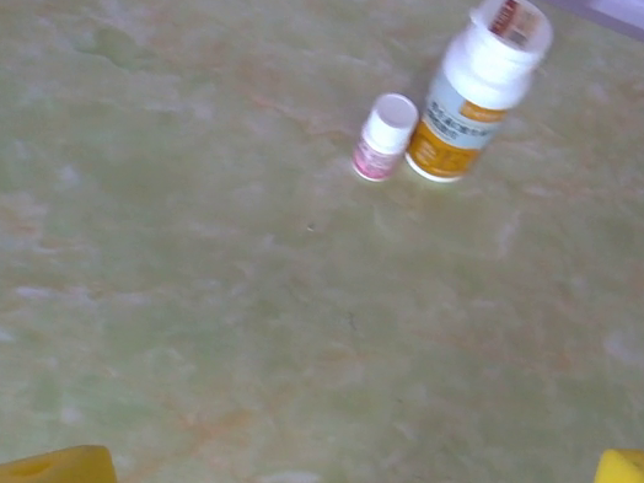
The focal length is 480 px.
Question: If the gripper moved sideways into the orange label at [447, 153], which side of the gripper, left or right, would trail behind the contact, as the camera sees it?
Answer: left

Question: Would tapping the orange label at [447, 153] from the right move it closer to the middle of the image?
Answer: yes

